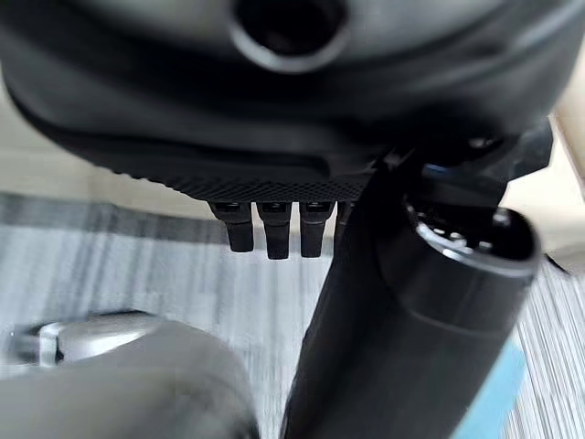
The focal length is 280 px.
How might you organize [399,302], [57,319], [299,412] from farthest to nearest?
[57,319] → [299,412] → [399,302]

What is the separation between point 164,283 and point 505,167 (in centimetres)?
72.5

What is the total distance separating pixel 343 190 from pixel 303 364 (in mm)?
52

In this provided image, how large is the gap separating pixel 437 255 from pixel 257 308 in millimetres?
706

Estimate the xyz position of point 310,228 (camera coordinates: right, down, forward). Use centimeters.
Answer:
(0.3, -0.1, 15.2)

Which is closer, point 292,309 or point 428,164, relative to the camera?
point 428,164

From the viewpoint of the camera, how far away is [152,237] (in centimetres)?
67.3

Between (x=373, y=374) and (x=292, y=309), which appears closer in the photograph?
(x=373, y=374)

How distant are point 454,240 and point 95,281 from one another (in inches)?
29.89

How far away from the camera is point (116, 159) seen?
0.062m

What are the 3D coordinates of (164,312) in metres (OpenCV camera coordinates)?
(-0.328, 0.192, 0.646)

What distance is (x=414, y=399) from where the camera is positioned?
6.0cm

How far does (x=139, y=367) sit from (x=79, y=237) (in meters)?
0.612

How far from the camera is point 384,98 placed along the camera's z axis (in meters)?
0.050

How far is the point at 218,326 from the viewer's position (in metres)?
0.673

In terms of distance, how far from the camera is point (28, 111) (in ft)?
0.173

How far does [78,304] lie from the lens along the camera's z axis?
59.5 centimetres

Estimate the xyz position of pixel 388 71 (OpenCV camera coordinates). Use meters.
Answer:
(0.014, -0.027, 0.047)

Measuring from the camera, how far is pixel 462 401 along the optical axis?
0.060 m

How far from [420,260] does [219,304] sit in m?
0.700

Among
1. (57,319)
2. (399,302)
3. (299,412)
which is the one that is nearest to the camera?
(399,302)

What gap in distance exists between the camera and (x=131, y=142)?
0.058 meters
